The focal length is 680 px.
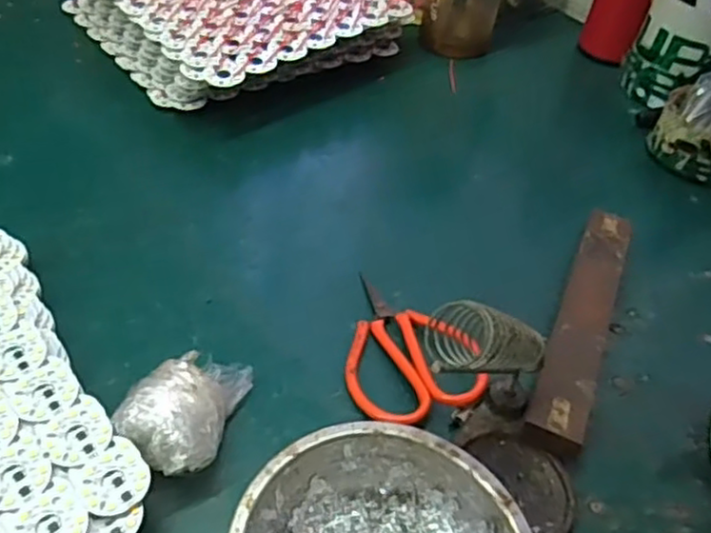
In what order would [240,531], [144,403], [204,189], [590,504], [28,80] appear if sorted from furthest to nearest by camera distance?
1. [28,80]
2. [204,189]
3. [590,504]
4. [144,403]
5. [240,531]

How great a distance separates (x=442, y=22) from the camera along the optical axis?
648 mm

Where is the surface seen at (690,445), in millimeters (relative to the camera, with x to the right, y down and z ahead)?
(184, 99, 383)

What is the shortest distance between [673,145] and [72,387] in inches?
18.40

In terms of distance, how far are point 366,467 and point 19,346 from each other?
7.33 inches

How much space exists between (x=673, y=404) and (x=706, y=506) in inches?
2.50

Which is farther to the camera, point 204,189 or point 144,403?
point 204,189

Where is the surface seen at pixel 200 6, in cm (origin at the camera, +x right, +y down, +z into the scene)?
(-12.9, -21.7, 56.2)

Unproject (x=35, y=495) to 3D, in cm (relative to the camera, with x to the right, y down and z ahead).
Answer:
(-13.9, 9.9, 29.0)

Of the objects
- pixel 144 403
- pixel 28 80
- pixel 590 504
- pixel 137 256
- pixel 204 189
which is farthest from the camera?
pixel 28 80

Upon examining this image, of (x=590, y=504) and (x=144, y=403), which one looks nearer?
(x=144, y=403)

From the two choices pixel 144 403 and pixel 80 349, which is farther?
pixel 80 349

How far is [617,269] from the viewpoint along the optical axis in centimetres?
44.8

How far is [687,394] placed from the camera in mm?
408

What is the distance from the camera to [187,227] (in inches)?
18.16

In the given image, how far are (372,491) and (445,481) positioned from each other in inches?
1.44

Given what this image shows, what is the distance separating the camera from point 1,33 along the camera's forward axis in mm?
606

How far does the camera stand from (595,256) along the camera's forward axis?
0.45 meters

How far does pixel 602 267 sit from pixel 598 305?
35 millimetres

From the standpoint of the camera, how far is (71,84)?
56.4cm

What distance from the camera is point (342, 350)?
0.40m

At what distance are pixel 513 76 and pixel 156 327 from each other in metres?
0.46

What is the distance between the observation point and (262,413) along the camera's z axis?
36.9 centimetres
